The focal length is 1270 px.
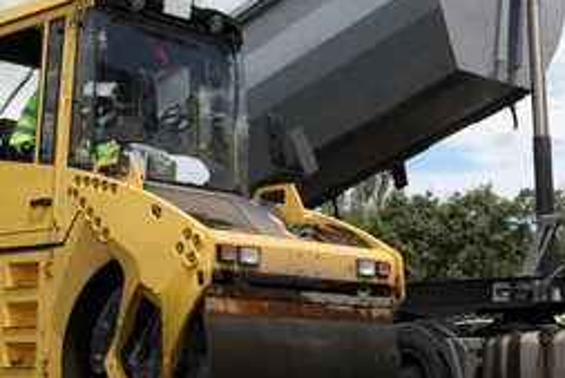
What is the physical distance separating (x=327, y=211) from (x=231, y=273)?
513cm

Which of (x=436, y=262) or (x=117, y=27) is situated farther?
(x=436, y=262)

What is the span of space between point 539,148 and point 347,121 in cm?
165

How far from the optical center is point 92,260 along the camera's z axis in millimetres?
7015

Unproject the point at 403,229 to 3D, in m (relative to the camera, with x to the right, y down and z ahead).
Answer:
(3.07, 1.03, 32.25)

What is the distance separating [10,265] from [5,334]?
40 cm

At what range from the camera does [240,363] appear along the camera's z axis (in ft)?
21.1

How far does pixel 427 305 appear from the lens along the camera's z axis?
10.5 m

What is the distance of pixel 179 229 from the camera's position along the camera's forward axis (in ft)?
21.1

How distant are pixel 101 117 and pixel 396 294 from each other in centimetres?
197

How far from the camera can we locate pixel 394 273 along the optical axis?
24.2 feet

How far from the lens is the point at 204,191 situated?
746 centimetres

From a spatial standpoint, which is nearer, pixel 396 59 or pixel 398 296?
pixel 398 296

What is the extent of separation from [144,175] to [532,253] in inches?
164

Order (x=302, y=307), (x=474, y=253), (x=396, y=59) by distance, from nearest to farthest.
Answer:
(x=302, y=307) < (x=396, y=59) < (x=474, y=253)

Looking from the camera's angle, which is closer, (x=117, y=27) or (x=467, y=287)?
(x=117, y=27)

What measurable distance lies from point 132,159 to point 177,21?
3.74 ft

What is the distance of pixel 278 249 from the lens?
6.69 m

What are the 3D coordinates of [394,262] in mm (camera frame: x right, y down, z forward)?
(650, 430, 7392)

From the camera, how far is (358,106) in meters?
9.81

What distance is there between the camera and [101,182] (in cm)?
693

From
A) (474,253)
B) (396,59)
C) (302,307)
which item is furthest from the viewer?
(474,253)

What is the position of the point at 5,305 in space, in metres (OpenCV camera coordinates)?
(-1.59, 0.67, 7.63)
